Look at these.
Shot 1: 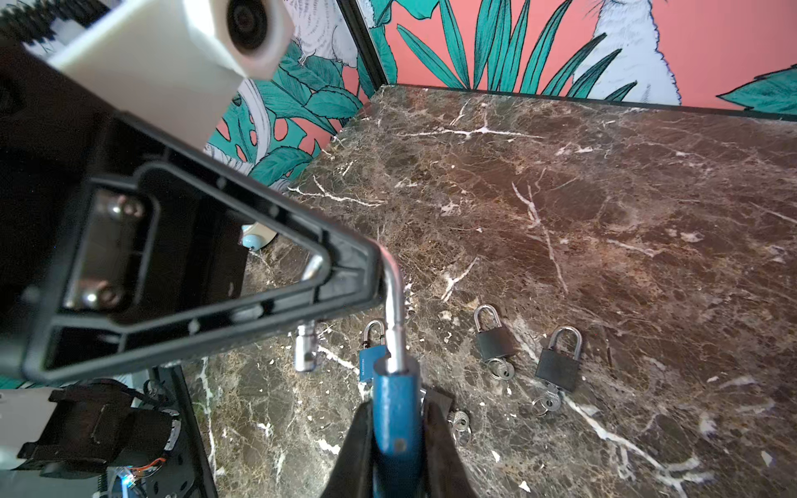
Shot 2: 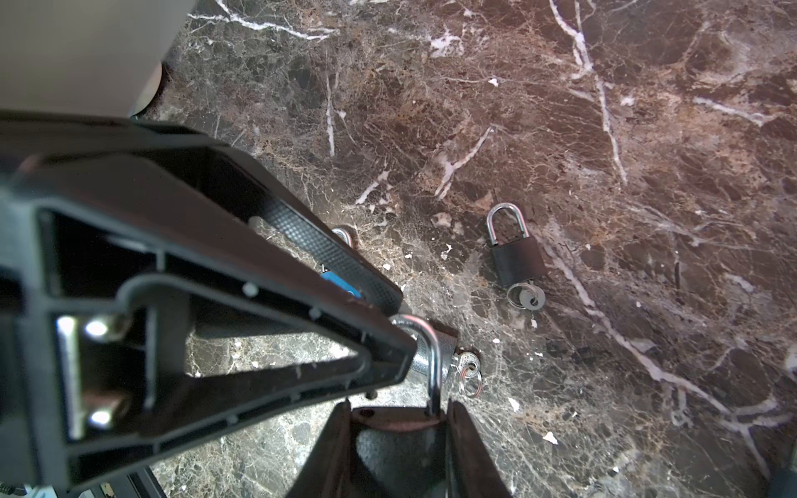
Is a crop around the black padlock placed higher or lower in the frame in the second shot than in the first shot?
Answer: higher
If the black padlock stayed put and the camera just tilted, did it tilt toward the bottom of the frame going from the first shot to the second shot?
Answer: yes
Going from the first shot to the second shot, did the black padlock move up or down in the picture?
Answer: up
